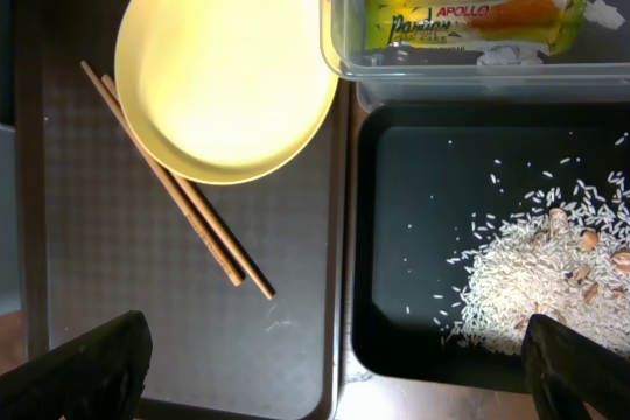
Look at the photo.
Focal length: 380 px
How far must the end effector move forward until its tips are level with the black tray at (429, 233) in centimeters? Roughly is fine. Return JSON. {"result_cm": 18}
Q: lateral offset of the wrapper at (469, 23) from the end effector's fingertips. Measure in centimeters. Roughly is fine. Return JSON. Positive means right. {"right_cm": 9}
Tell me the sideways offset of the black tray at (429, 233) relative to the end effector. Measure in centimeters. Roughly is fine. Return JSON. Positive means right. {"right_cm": 7}
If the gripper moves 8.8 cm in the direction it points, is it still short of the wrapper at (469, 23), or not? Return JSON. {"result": true}
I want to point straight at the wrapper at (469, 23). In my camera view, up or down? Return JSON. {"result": "up"}
